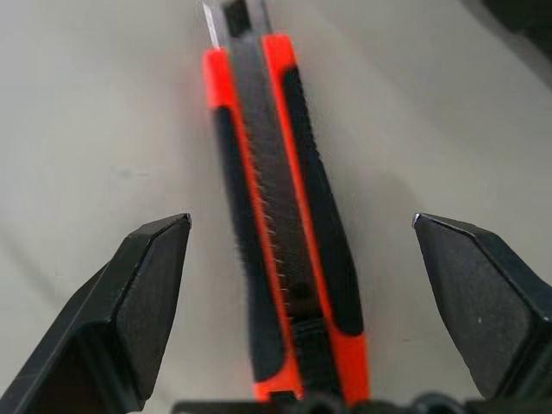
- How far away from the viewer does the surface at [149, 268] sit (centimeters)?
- It's 7.2 cm away.
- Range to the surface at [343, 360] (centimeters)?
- That's 10.0 cm.
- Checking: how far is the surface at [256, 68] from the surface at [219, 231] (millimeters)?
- Approximately 53 mm.
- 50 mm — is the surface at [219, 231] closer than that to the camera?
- no
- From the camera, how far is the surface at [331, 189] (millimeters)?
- Around 114 mm.
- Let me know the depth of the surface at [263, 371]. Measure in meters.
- Somewhere near 0.102 m.
